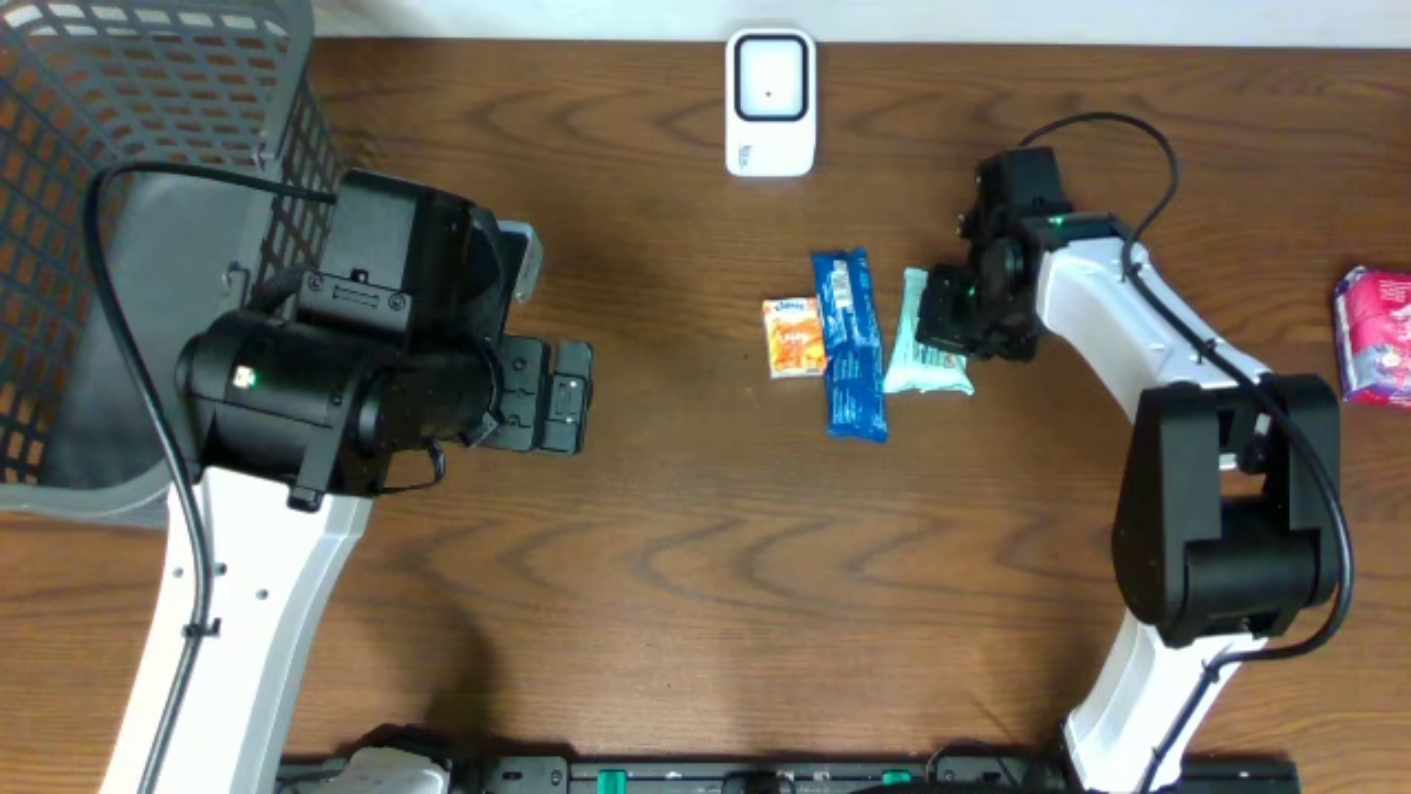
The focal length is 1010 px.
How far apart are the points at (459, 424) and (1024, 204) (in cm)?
44.8
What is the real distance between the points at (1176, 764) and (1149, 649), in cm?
14.0
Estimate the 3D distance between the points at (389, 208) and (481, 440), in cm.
16.6
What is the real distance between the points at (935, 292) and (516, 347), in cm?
42.2
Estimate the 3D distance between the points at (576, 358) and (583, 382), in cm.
1.6
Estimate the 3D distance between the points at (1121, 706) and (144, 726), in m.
0.530
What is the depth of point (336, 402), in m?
0.389
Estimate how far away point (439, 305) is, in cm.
47.7
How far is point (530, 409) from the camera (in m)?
0.562
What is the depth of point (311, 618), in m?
0.417
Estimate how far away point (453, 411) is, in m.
0.517
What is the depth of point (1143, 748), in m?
0.625
